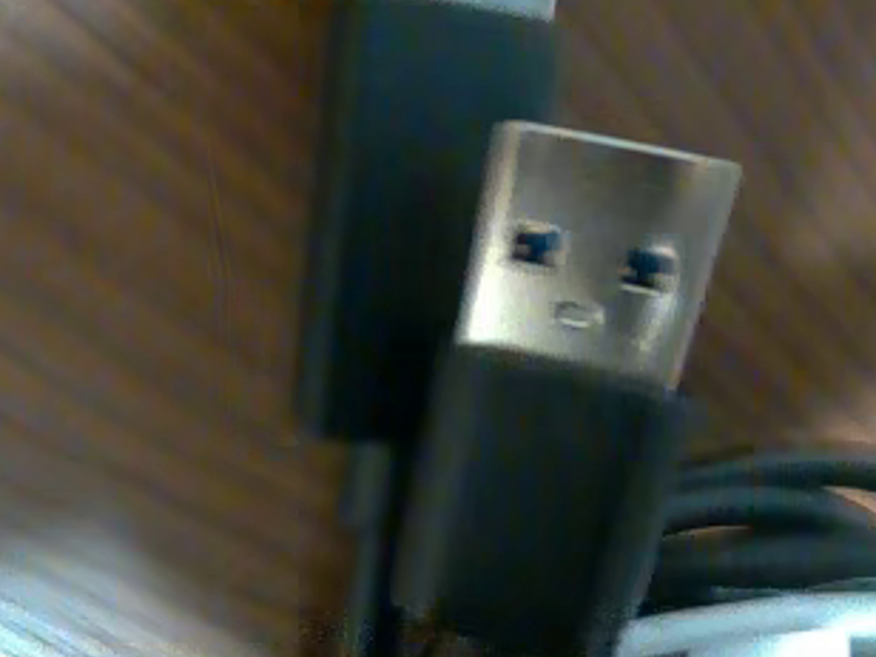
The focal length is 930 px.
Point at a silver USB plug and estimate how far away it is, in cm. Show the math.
Location: (601, 209)
Opposite edges: (479, 228), (710, 277)
Apparent size = √((710 − 479)² + (277 − 228)²) = 236 px
Real size ≈ 1.5 cm
Depth = focal length × real size ÷ apparent size = 930 × 1.5 ÷ 236 = 5.9 cm
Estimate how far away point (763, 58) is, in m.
0.07
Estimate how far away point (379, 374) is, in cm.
6.2
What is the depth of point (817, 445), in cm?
9.8
